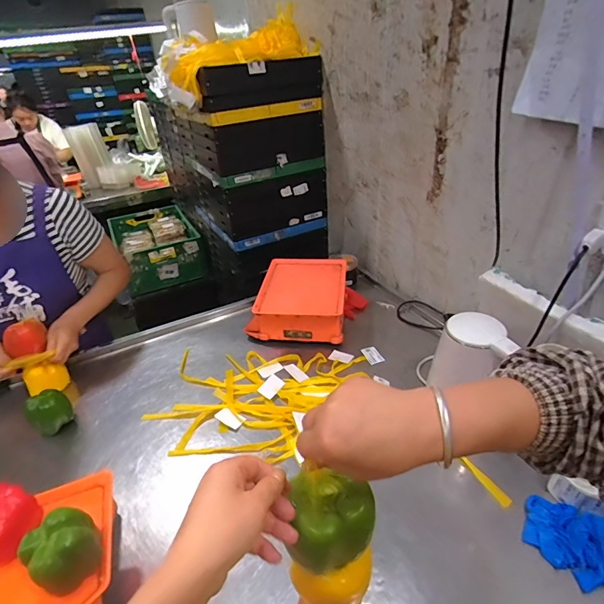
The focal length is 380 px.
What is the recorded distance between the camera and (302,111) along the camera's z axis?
131.8 cm

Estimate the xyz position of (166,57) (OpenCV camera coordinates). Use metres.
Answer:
(-0.474, -0.855, 1.344)

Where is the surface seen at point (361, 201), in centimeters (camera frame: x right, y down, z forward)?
(19.4, -32.9, 125.7)

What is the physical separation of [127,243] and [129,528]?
1.722m

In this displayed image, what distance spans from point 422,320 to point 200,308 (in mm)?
1197

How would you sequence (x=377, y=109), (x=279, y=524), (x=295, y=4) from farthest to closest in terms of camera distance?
1. (x=295, y=4)
2. (x=377, y=109)
3. (x=279, y=524)

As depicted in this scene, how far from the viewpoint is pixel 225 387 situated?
941mm

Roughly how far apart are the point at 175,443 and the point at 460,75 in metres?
1.010

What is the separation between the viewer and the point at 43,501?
593 millimetres

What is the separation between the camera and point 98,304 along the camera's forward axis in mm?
1082

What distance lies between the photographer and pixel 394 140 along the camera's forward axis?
1055 millimetres

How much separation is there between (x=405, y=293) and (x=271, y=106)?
0.757 metres

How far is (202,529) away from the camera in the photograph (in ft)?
0.891

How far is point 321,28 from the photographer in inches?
49.35

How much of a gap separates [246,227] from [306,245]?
0.891ft

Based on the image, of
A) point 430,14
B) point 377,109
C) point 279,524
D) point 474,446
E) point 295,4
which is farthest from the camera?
point 295,4

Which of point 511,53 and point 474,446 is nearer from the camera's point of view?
point 474,446

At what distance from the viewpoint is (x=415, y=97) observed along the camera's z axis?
0.963m

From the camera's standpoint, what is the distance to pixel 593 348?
2.112 feet

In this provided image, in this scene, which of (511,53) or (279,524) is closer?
(279,524)

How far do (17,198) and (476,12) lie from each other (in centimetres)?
104.8

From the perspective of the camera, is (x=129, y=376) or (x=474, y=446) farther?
(x=129, y=376)

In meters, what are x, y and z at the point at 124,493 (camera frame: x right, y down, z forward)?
(-0.337, 0.363, 0.729)
